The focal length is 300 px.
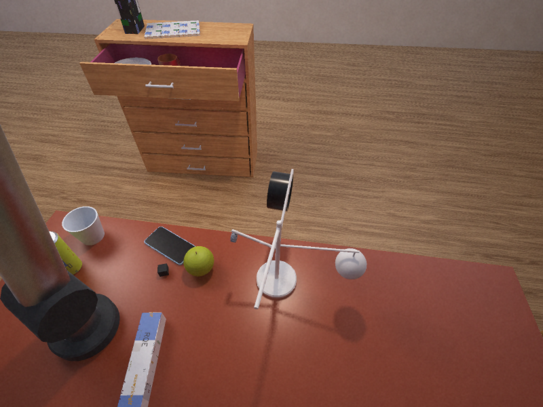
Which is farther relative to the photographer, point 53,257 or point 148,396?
point 148,396

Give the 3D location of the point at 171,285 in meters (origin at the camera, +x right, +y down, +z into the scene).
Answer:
(-0.257, 0.212, 0.784)

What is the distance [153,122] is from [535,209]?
223.0 cm

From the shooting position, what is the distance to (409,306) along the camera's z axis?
0.754m

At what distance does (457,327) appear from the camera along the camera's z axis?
0.722 metres

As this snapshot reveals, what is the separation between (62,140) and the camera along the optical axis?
2.159m

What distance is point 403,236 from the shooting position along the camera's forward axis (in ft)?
5.395

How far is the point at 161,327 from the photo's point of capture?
69.3 cm

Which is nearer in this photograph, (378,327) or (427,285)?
(378,327)

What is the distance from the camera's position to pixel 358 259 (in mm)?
636

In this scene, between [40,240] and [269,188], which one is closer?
[40,240]

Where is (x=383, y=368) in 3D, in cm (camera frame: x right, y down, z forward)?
(24.4, 35.9, 66.3)

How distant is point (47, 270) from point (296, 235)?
123.9cm

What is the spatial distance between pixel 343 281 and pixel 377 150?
1544 millimetres

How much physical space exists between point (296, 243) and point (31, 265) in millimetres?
598

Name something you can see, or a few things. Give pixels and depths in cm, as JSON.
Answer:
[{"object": "ball", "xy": [350, 264], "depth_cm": 63.3}, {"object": "cube", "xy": [163, 270], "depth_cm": 78.7}, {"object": "phone", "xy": [169, 245], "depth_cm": 85.5}, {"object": "cup", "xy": [83, 221], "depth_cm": 86.9}]

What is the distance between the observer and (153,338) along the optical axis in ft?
2.163

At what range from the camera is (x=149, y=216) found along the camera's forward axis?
171.4cm
